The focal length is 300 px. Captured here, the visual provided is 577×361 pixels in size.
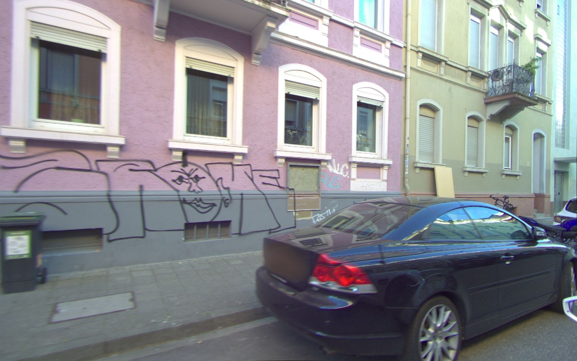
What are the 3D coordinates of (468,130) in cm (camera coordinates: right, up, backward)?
(636, 180, -1059)

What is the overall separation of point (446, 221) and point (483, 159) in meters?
9.51

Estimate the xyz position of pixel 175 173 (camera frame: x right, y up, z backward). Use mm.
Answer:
(-2041, 165, -5262)

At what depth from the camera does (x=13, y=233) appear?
11.7ft

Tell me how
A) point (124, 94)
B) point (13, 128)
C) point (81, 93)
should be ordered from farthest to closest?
point (81, 93)
point (124, 94)
point (13, 128)

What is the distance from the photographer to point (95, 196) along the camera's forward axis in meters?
4.58

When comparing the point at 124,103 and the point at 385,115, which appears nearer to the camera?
the point at 124,103

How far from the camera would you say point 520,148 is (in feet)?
40.1

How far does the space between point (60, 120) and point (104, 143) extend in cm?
99

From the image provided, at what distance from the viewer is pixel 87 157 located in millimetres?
4595

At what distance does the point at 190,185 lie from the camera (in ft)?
17.7

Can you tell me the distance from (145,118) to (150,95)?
0.40 metres

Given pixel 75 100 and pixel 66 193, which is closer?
pixel 66 193

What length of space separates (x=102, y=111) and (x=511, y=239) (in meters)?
5.84

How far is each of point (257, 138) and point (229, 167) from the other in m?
0.83

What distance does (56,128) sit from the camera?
4497 millimetres

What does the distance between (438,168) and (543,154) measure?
8.36 meters

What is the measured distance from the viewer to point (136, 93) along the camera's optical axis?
16.0ft

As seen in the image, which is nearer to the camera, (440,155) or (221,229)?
(221,229)

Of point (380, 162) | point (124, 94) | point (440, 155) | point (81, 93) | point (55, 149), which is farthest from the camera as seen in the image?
point (440, 155)

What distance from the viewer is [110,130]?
15.5ft

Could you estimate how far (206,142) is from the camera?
5.38 meters

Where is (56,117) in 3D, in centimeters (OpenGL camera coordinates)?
(-379, 101, -479)
